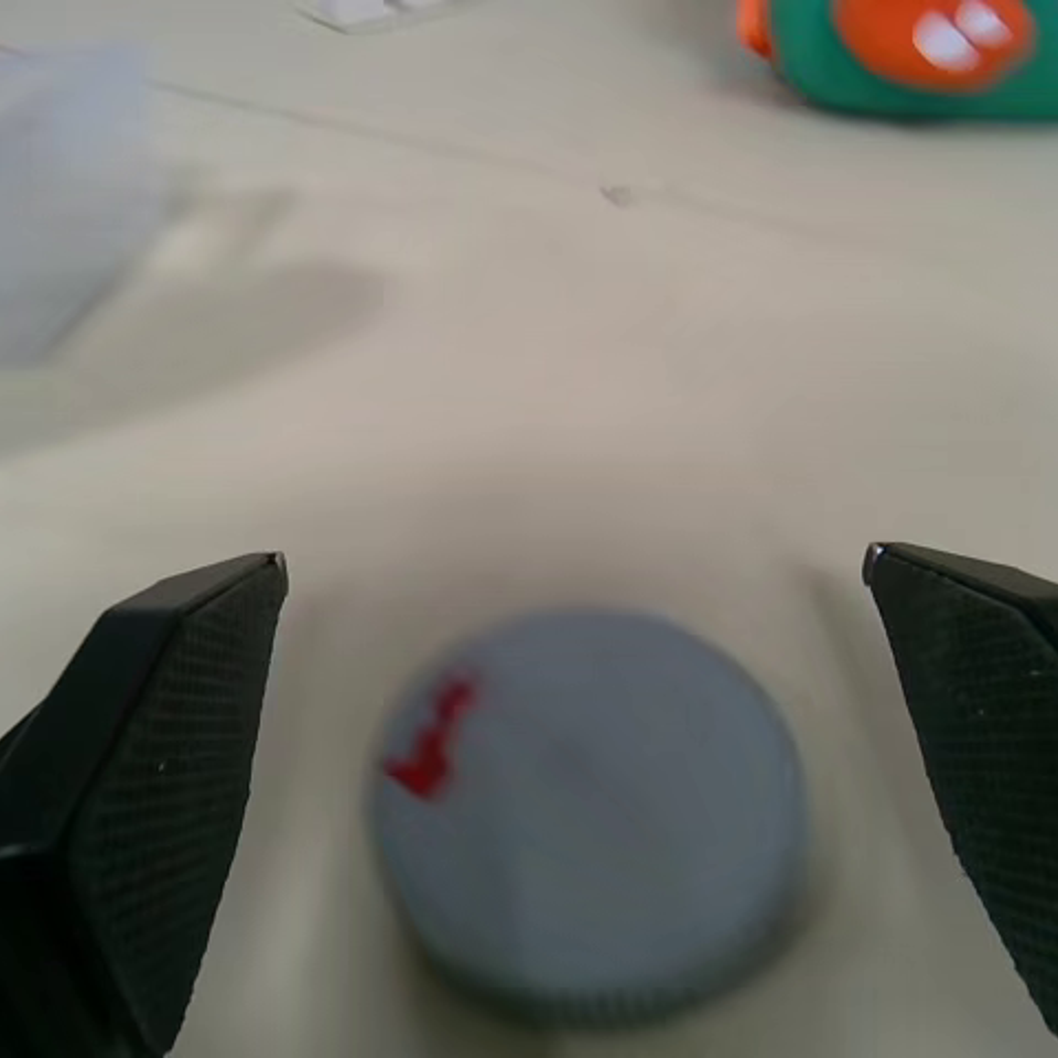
Would you mind estimating how wide the grey lid at column 591, row 821 is?
0.043 m
